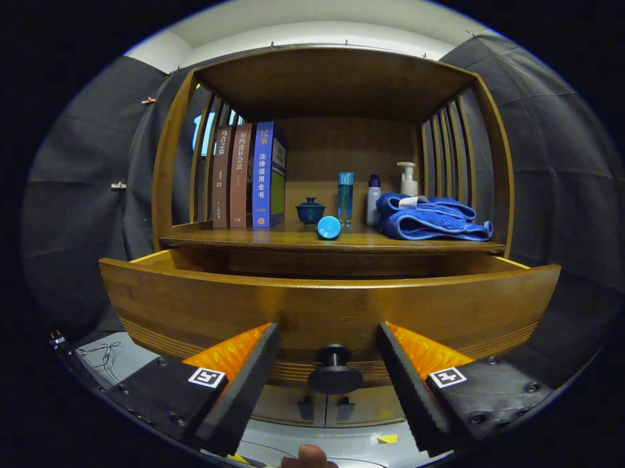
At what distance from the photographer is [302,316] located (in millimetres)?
139

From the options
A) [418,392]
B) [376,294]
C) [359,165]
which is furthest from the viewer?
[359,165]

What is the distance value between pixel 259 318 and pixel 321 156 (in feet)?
1.772

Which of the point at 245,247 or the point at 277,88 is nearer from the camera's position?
the point at 245,247

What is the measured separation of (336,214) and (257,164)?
0.272 metres

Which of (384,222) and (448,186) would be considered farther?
(448,186)

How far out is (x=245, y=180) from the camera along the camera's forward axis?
1.422ft

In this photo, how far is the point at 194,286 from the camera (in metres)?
0.146

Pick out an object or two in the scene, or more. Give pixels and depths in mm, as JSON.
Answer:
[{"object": "black knob", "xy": [334, 372], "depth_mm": 102}, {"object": "drawer", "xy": [326, 305], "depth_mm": 137}, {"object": "counter", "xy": [275, 239], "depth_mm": 292}]

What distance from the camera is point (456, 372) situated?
55 mm

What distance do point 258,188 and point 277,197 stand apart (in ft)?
0.260

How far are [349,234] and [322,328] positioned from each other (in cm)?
23.2

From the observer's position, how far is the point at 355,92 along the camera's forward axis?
38.9cm

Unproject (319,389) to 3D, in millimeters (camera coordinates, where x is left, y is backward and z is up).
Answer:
(-1, -103, -116)

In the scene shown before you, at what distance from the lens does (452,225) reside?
26.5 centimetres

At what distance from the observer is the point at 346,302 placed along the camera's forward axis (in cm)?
13.5

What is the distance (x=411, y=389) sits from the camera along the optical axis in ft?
0.199

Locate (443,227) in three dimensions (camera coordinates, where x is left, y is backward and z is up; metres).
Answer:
(-0.189, -0.270, 0.013)
